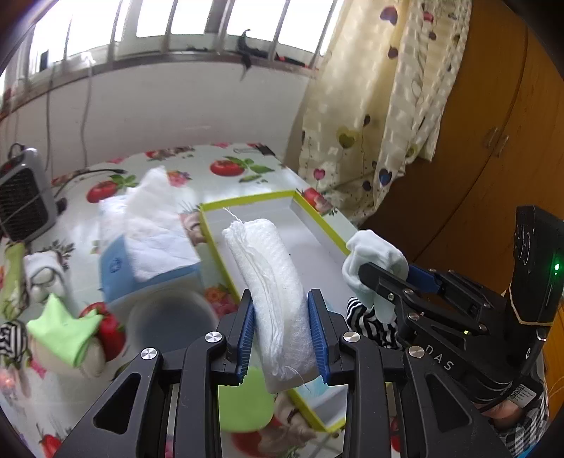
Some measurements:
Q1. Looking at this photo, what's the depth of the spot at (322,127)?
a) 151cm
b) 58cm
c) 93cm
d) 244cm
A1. b

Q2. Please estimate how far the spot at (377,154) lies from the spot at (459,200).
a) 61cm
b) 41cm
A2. b

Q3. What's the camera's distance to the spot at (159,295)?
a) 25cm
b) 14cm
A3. b

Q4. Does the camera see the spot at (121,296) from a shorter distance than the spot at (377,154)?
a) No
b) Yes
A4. b

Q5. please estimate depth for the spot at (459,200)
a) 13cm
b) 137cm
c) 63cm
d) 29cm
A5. c

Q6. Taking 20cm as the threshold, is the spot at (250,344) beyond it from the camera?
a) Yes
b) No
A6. b

